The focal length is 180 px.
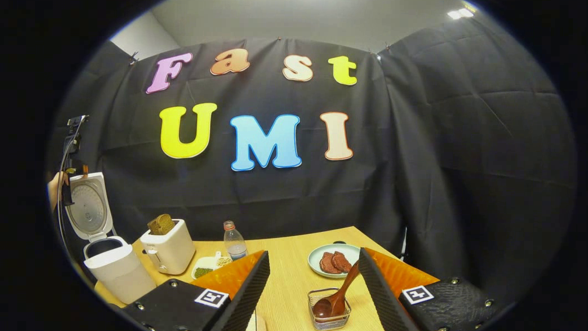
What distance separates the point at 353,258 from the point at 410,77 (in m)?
1.160

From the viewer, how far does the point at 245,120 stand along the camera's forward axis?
0.868 metres

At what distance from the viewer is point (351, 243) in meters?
0.638

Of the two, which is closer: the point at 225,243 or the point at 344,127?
the point at 225,243

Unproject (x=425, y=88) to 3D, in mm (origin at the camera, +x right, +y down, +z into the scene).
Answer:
(722, -515, 723)

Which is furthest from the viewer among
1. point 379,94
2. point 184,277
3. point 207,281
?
point 379,94

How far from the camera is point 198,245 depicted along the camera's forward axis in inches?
25.77

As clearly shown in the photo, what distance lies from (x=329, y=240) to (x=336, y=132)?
2.064 ft

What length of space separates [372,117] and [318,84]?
15.57 inches

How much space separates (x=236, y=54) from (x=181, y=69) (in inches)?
13.41

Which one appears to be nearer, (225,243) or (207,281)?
(207,281)

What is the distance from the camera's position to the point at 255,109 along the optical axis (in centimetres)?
87.9

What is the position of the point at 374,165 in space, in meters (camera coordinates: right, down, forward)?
(0.472, -0.004, 0.986)

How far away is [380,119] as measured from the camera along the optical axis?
99.8 centimetres

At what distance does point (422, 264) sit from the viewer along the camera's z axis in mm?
617

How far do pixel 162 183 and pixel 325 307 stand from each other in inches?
36.62

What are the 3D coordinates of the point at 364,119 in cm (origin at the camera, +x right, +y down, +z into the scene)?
(41.1, -31.5, 98.9)

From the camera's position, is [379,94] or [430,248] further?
[379,94]

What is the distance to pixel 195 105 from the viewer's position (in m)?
0.781

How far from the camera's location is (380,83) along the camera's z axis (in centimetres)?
102.1

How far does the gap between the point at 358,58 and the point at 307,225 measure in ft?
4.331

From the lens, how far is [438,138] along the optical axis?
0.689 metres

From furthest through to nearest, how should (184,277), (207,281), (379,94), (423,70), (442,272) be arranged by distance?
1. (379,94)
2. (423,70)
3. (442,272)
4. (184,277)
5. (207,281)
